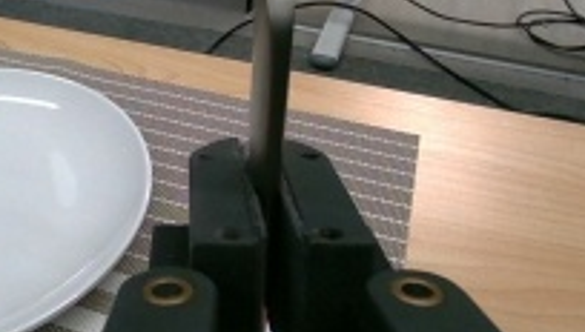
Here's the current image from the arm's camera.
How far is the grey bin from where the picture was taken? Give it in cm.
Not visible

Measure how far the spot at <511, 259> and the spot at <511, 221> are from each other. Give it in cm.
2.6 centimeters

